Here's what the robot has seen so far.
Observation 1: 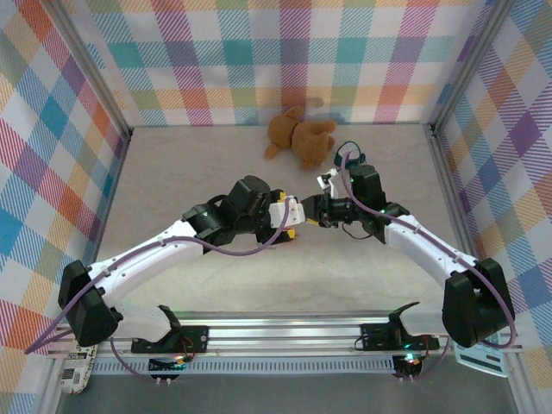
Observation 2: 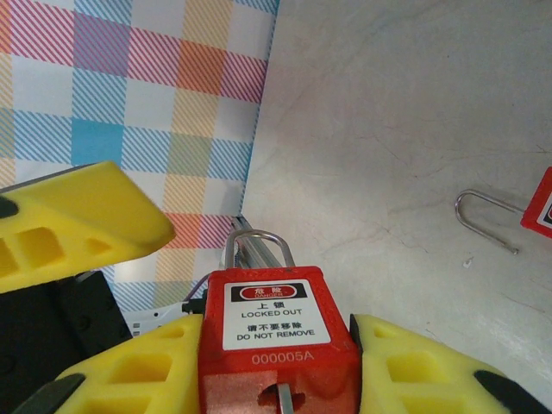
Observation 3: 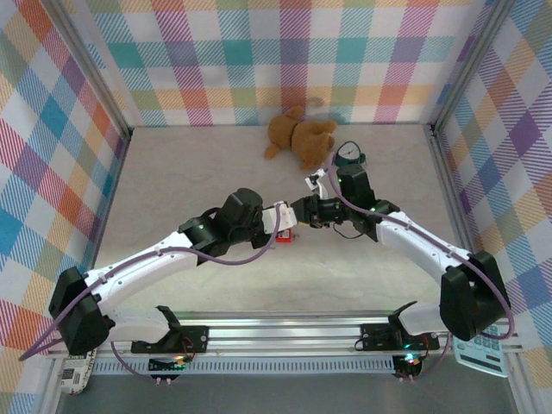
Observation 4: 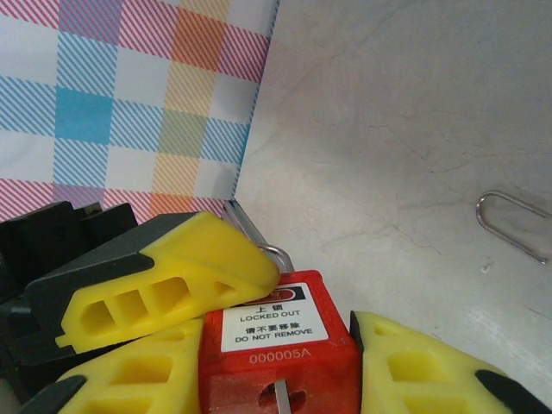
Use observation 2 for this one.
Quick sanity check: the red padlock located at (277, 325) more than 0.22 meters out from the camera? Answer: No.
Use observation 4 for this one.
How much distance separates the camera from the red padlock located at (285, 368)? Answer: 0.075 meters.
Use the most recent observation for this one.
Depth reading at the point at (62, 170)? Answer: 0.616 meters.
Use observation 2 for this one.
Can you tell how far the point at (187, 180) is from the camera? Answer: 0.727 meters.
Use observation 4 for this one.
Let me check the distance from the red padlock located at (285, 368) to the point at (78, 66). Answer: 0.645 meters.
